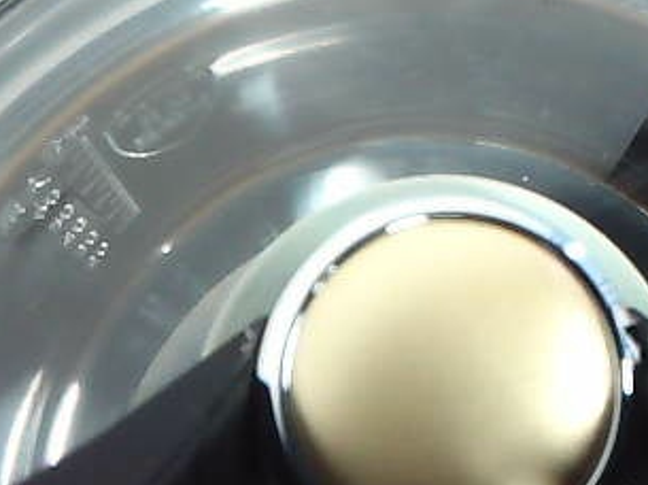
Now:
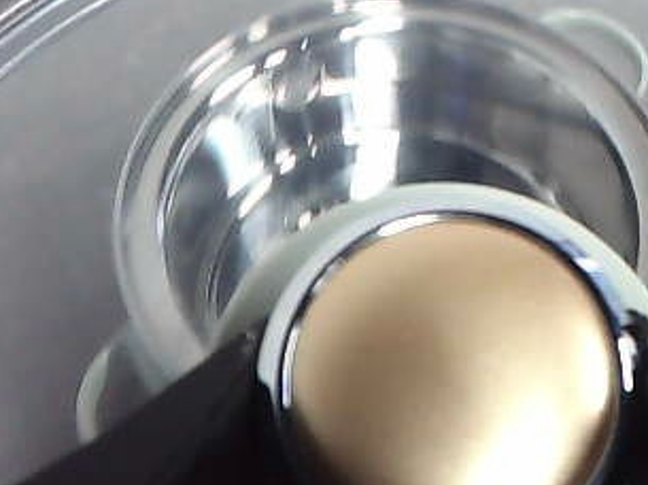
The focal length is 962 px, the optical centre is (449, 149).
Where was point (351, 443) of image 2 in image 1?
moved
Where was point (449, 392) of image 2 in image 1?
moved
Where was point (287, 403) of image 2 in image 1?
moved
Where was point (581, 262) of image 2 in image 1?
moved
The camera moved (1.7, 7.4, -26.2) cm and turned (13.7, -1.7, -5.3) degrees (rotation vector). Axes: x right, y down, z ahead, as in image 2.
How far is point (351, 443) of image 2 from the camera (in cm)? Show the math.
In image 1: it moved, so can't triangulate
Estimated depth ≈ 10.1 cm
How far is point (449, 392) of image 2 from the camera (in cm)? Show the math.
In image 1: it moved, so can't triangulate
Estimated depth ≈ 10.3 cm
